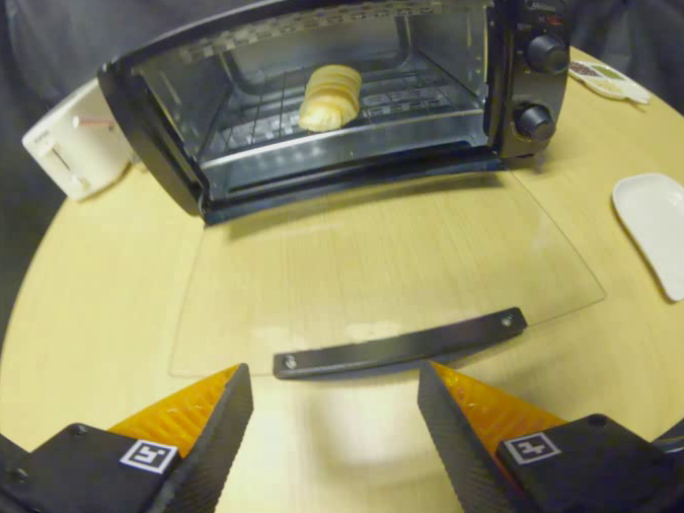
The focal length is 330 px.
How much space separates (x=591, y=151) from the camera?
0.875ft

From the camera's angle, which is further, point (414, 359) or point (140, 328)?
point (140, 328)

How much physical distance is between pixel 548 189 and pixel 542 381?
0.19m

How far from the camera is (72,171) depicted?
1.114 feet

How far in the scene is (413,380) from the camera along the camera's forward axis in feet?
0.61

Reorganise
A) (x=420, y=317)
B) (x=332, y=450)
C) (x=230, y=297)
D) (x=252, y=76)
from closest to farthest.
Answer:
(x=332, y=450) < (x=420, y=317) < (x=230, y=297) < (x=252, y=76)

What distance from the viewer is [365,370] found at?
0.19 m

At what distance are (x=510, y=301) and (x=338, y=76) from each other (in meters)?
0.23

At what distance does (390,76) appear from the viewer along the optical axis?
0.34 m

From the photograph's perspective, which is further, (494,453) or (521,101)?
(521,101)

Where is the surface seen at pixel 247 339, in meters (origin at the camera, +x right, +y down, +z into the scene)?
(-0.067, 0.068, 0.226)

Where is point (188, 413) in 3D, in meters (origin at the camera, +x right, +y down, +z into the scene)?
(-0.053, 0.064, 0.096)

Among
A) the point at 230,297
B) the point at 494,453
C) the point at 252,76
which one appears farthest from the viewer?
the point at 252,76

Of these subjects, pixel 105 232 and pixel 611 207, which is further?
pixel 105 232

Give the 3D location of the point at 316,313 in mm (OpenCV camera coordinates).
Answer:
(-17, 45, 226)

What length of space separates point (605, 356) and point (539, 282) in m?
0.08

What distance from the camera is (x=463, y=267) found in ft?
0.73

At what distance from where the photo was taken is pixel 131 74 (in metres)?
0.15

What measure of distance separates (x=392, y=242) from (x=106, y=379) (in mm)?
289

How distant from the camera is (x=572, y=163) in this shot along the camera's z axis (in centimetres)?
26.1

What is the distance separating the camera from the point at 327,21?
17.2cm

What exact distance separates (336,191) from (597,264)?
216mm

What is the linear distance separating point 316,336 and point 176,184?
0.550 ft
